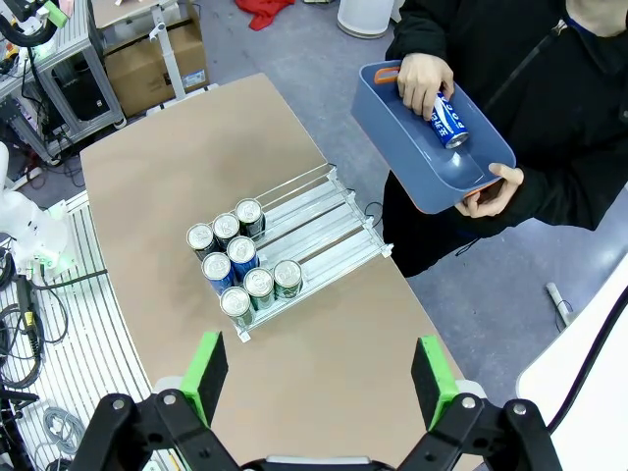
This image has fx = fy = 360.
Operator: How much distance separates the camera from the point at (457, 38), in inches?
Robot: around 22.0 in
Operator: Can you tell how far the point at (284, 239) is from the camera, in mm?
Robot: around 778 mm
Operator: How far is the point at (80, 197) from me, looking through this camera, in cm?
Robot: around 92.3 cm
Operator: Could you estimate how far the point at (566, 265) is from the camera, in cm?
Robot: around 185.3 cm
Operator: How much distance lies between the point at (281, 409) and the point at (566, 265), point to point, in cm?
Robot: around 209.0 cm
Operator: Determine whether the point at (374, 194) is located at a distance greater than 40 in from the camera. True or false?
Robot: true
